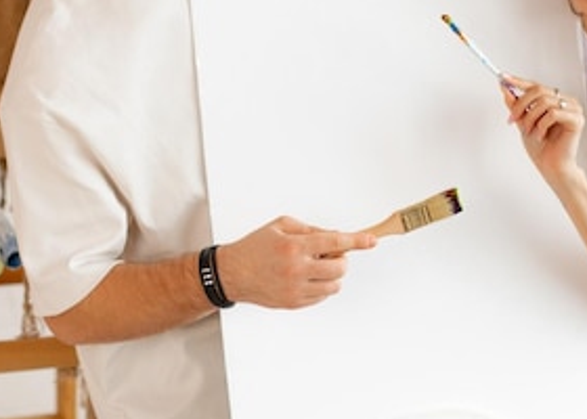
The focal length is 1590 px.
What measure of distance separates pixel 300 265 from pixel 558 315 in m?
0.33

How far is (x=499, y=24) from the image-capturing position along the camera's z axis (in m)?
1.71

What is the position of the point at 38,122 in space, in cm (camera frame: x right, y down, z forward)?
(-25, -9, 161)

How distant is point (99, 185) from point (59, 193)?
4 centimetres

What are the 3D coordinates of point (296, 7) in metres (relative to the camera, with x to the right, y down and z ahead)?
(0.00, -0.21, 1.67)

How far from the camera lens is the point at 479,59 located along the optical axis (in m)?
1.70

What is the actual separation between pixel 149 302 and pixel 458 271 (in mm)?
331

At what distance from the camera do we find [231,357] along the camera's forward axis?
1.63 metres

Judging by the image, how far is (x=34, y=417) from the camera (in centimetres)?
253

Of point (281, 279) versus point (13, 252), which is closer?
point (281, 279)

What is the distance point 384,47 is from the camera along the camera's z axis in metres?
1.69

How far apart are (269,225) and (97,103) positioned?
218mm

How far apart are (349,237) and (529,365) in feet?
0.91

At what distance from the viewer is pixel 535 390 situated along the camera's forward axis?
1.72 meters

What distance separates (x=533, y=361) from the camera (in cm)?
172

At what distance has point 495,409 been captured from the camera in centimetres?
170

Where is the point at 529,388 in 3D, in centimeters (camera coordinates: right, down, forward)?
(25, 19, 171)

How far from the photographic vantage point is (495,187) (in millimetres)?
1703

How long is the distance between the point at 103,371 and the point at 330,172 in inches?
12.9
